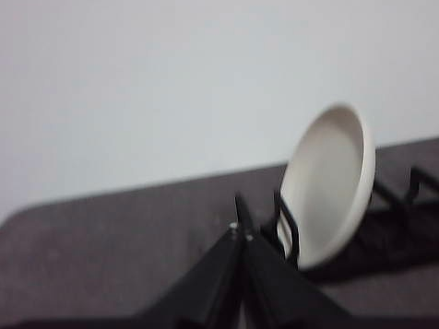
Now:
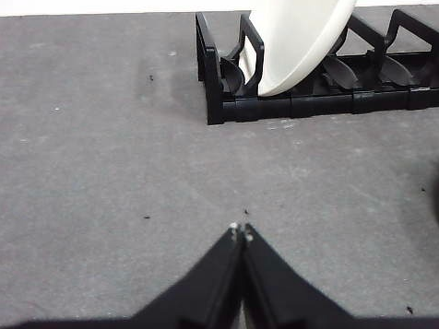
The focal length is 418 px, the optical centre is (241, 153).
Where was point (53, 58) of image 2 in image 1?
[113, 238]
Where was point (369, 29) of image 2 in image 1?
[390, 194]
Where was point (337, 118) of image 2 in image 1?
[375, 280]
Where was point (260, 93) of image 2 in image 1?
[299, 265]
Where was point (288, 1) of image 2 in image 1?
[313, 172]
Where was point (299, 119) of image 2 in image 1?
[339, 283]
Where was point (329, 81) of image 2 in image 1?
[362, 244]
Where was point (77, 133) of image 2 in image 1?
hidden
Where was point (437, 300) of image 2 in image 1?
out of view
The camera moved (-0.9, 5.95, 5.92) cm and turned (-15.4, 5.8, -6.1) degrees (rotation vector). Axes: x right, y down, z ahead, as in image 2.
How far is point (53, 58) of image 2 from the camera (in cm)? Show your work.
In image 1: (113, 238)
Lens distortion: small
Corrected for the turn = (113, 238) rotated by (15.4, -5.8, 6.1) degrees = (65, 109)
Shift in y = 109 - 58 = 51 px
Pixels from centre = 109 - 153 = -44 px
Depth = (focal length × move down - pixels from centre × move ahead) / shift = (418 × 5.95 - (-44) × 5.92) / 51 = (2487.1 - (-260.48)) / 51 = 2747.58 / 51 = 53.9 cm
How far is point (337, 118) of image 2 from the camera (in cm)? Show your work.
In image 1: (375, 280)
Lens distortion: small
Corrected for the turn = (375, 280) rotated by (15.4, -5.8, 6.1) degrees = (317, 173)
Shift in y = 173 - 118 = 55 px
Pixels from centre = 173 - 153 = 20 px
Depth = (focal length × move down - pixels from centre × move ahead) / shift = (418 × 5.95 - 20 × 5.92) / 55 = (2487.1 - 118.4) / 55 = 2368.7 / 55 = 43.1 cm
